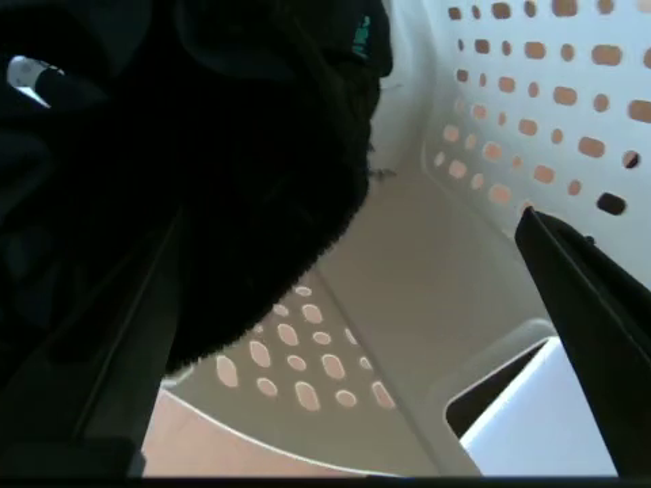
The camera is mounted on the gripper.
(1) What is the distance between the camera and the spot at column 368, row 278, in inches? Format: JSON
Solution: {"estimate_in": 17.2}
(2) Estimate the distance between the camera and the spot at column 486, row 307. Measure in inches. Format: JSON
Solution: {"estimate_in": 15.1}
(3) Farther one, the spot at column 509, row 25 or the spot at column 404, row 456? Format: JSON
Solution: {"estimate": "spot at column 509, row 25"}
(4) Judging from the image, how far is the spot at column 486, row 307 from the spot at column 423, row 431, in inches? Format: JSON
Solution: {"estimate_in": 4.9}
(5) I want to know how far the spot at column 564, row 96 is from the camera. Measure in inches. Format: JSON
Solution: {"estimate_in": 14.8}
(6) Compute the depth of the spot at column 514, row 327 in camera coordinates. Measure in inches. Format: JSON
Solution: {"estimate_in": 14.2}
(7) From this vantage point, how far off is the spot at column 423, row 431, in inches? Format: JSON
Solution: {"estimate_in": 12.5}
